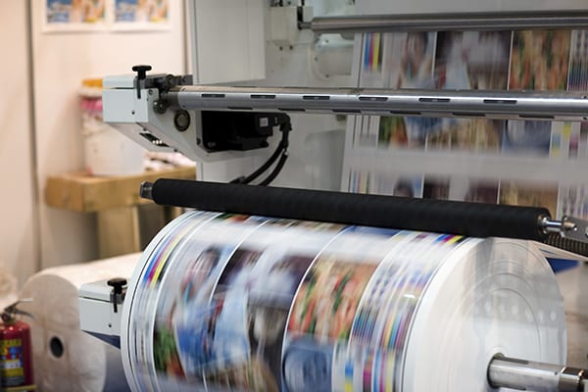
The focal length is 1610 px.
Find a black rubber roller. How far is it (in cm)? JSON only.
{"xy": [356, 209], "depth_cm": 166.7}
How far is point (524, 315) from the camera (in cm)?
168.3
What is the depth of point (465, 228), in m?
1.618
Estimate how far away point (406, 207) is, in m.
1.648
